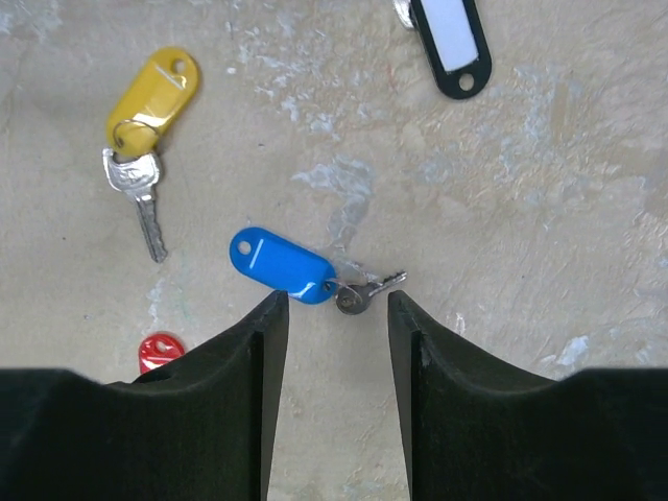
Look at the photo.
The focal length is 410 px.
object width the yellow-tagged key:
22 mm.
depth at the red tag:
192 mm.
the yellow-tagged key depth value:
164 mm.
